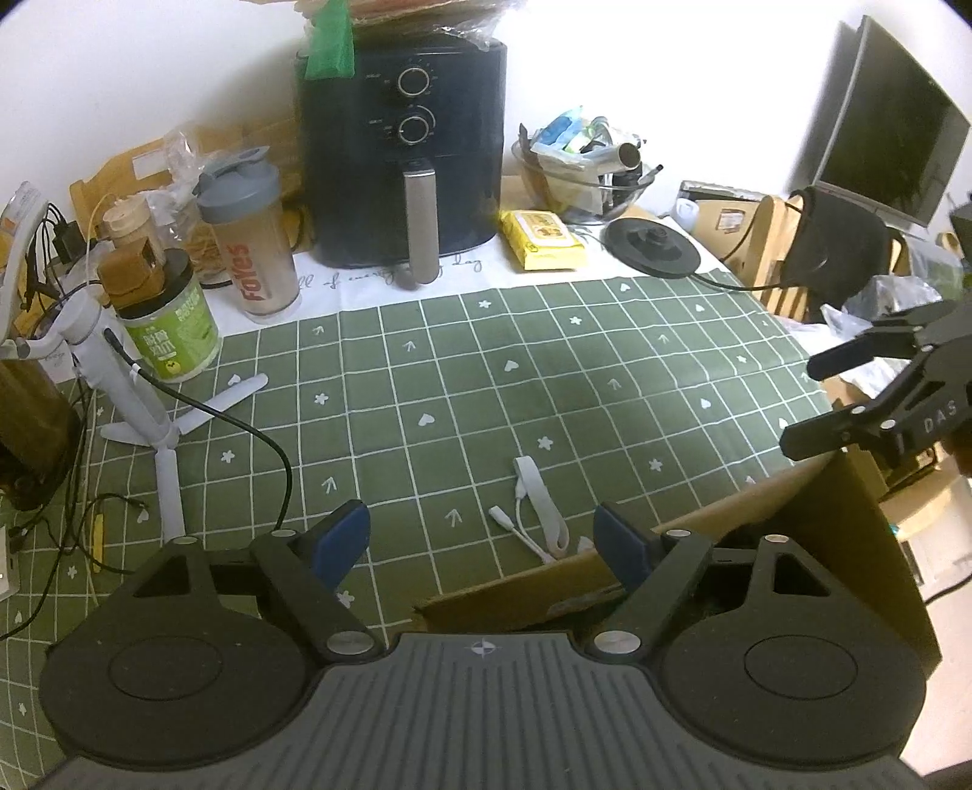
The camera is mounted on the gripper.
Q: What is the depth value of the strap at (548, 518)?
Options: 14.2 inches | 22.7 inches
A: 14.2 inches
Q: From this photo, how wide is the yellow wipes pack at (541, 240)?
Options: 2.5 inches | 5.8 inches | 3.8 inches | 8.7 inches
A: 3.8 inches
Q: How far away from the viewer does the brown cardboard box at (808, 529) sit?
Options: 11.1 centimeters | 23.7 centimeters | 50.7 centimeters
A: 23.7 centimeters
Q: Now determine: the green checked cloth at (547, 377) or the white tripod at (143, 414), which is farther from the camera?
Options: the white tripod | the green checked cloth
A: the green checked cloth
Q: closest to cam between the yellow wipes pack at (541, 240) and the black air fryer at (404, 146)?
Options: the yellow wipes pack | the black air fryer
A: the black air fryer
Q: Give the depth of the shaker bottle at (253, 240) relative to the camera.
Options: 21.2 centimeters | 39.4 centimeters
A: 39.4 centimeters
